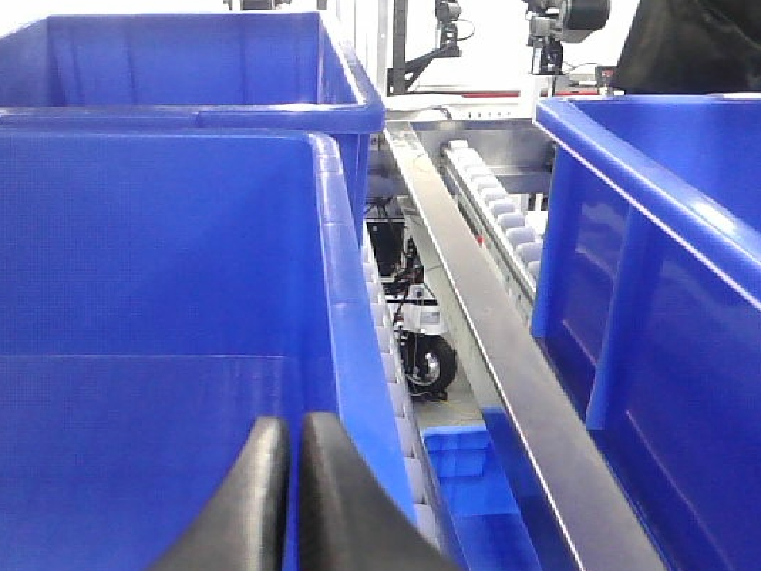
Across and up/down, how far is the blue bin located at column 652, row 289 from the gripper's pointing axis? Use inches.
right by 7.1, down by 2.3

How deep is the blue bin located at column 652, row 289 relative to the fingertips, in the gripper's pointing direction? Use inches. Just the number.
8.7

